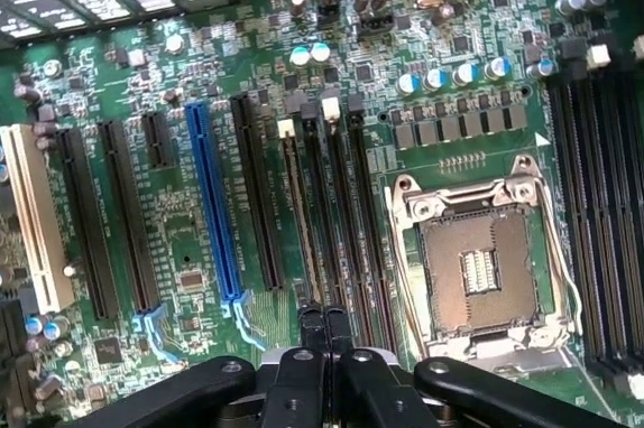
If the arm slides the empty processor socket to the left in the image, does that move it toward or away from the thin brownish strip?
Answer: toward
Hooking the empty processor socket and towing it leftward across the picture would take it which way, toward the centre or away from the centre?
Answer: toward the centre
